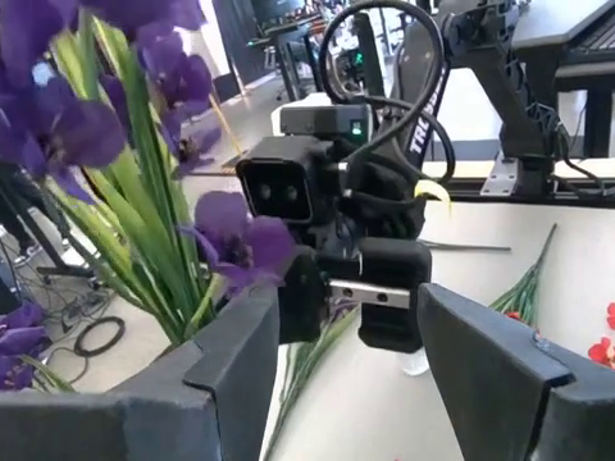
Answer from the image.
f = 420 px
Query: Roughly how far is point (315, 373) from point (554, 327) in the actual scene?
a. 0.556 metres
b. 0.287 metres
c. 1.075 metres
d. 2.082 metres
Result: b.
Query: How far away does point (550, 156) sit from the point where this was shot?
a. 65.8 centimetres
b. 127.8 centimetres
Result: a.
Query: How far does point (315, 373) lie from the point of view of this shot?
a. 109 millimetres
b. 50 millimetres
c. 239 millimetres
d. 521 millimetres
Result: d.
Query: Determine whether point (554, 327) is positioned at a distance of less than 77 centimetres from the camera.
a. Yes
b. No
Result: a.
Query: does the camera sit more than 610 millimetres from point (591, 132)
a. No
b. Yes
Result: b.
